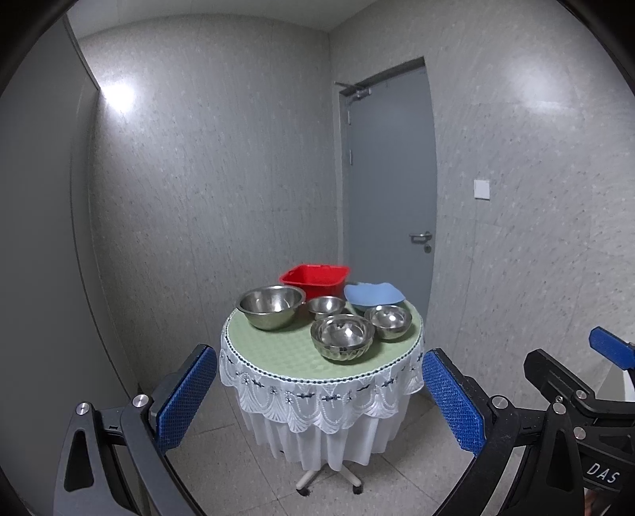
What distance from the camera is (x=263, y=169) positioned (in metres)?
1.890

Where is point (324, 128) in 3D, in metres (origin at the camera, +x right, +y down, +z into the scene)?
(0.043, -1.367, 2.052)

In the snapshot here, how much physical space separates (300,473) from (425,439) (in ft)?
2.777

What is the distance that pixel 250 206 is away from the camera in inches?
75.62

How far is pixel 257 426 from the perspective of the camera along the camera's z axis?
0.818 metres

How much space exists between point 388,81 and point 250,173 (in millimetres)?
1376

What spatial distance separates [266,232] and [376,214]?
3.120 ft

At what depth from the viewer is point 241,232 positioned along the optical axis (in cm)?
193.3

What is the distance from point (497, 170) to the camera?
3.171 ft

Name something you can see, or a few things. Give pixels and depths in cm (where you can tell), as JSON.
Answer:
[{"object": "small steel bowl", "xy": [325, 306], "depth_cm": 95.6}, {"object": "small round table", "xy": [277, 350], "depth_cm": 75.7}, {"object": "large steel bowl", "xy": [271, 304], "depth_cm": 103.3}, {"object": "blue plate", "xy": [374, 294]}, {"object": "grey closed door", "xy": [390, 191], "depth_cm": 183.2}, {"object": "red tub", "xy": [315, 276], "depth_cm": 134.1}]

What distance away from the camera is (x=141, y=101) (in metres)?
1.190

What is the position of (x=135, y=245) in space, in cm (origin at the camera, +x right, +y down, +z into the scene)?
(-143.7, -21.6, 152.4)

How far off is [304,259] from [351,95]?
1.684 meters

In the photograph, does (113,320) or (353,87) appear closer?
(113,320)

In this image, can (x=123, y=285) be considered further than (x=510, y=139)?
Yes

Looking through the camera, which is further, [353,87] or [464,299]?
[353,87]

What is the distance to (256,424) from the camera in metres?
0.812

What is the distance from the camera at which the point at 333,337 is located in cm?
74.3
